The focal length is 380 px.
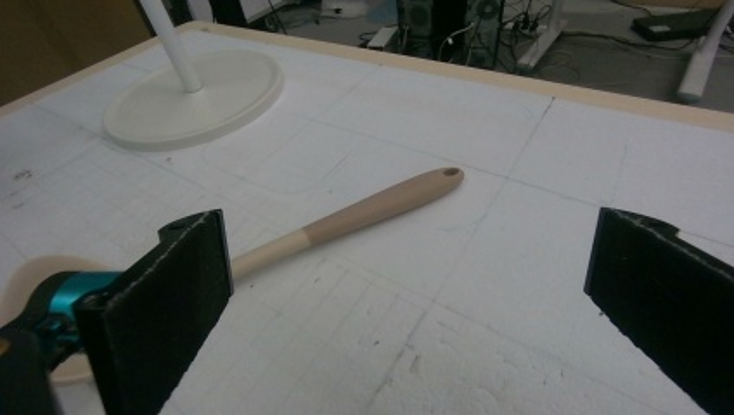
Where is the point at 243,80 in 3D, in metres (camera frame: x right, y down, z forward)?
(-0.147, -0.150, 0.446)

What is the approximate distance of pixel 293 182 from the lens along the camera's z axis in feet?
1.053

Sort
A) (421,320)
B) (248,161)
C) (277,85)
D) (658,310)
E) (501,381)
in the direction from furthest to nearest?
(277,85) → (248,161) → (421,320) → (501,381) → (658,310)

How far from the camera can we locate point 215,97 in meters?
0.426

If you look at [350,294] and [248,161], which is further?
[248,161]

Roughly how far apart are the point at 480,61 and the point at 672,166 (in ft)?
5.248

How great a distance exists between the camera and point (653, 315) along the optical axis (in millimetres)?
71

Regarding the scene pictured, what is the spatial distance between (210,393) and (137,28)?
2.047m

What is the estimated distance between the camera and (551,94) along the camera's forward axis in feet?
1.210

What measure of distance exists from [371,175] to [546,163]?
14.1cm

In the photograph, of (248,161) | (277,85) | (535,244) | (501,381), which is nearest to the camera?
(501,381)

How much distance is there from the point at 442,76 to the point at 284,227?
0.253 m

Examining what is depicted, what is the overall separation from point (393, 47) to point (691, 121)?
5.255 ft

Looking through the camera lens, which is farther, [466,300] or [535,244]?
[535,244]

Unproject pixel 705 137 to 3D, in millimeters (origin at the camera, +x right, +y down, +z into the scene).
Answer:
(272, -56, 300)

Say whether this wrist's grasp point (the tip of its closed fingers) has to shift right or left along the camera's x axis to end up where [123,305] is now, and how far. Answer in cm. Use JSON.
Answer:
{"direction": "left", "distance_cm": 4.6}

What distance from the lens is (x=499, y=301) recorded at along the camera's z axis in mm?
223

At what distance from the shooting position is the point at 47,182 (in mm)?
367

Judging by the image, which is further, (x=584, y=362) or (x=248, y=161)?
(x=248, y=161)

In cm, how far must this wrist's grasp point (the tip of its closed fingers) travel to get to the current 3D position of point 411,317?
12.6

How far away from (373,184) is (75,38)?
6.217 feet

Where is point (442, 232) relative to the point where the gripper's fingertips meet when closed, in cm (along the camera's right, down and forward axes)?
(4.4, 1.2, 15.2)

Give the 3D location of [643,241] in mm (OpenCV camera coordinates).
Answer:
(54, 7, 72)

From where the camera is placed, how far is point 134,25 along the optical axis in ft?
5.657

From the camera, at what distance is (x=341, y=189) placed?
30.8cm

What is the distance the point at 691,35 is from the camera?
1.659m

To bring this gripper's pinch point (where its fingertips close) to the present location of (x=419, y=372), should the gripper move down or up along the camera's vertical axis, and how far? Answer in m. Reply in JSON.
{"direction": "down", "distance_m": 0.082}
